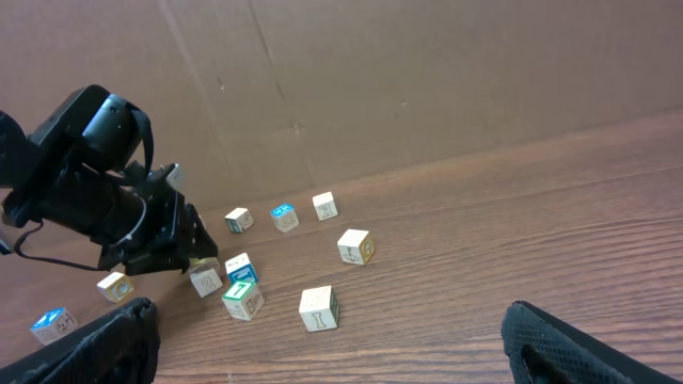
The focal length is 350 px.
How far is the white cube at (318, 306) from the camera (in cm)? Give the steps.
True size ~ 4.0 cm
Edge pixels: (315, 288), (322, 330)
Size in the image = sqrt((322 - 315)**2 + (330 - 288)**2) = 43 px
Distance = focal length * true size / size in the image = 350 * 4.0 / 43 = 32.6 cm
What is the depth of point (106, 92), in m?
0.328
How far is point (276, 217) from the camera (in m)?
0.525
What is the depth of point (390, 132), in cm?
60.2
